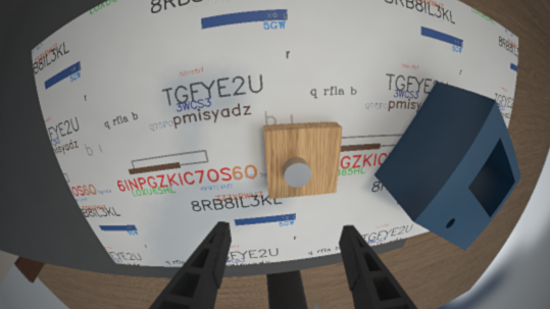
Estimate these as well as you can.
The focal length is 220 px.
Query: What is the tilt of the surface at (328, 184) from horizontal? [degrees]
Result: 0°
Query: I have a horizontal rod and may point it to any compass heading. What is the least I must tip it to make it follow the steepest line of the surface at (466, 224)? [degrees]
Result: 0°
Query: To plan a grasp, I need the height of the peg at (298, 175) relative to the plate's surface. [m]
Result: 0.011 meters
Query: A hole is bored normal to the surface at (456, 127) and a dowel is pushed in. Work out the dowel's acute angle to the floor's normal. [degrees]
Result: 90°
